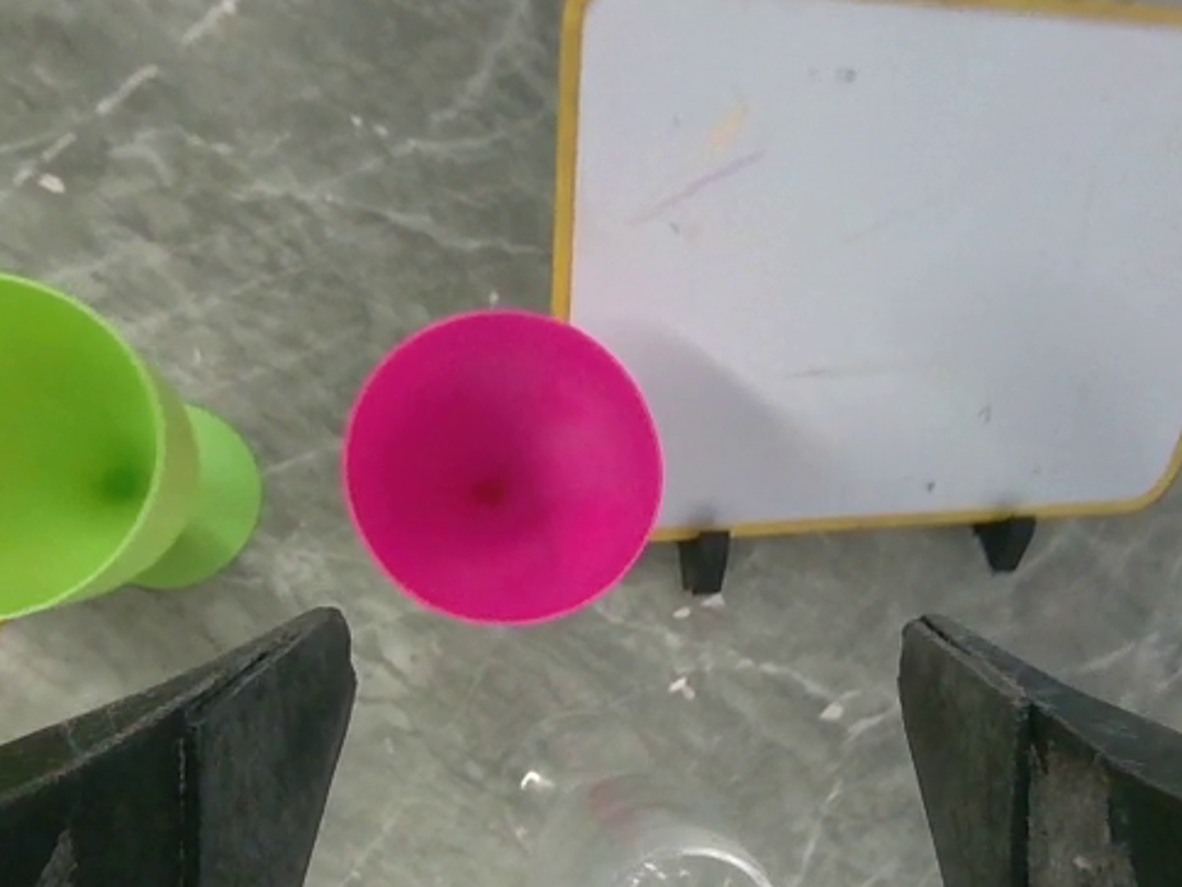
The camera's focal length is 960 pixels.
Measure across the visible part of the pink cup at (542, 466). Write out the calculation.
True size ≈ 8.4 cm
Opposite edges: (344, 466), (661, 466)
Apparent size = 661 - 344 = 317 px
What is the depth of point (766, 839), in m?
0.434
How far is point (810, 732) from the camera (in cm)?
44.0
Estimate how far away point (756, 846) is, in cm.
43.3
